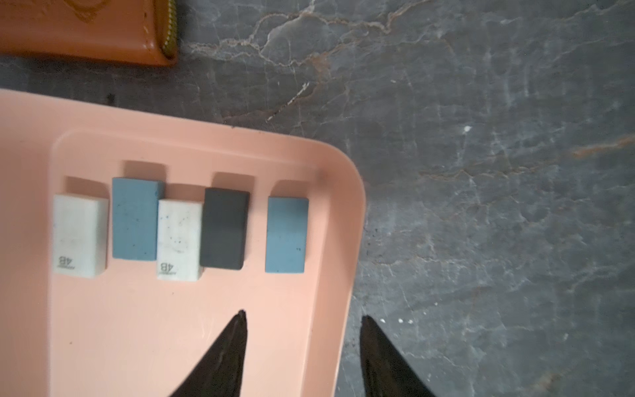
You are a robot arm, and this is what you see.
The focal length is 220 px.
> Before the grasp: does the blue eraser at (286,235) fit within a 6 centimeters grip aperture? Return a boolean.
True
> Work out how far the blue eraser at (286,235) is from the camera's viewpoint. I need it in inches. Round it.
5
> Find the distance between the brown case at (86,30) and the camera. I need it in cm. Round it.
10
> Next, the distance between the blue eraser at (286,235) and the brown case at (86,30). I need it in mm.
134
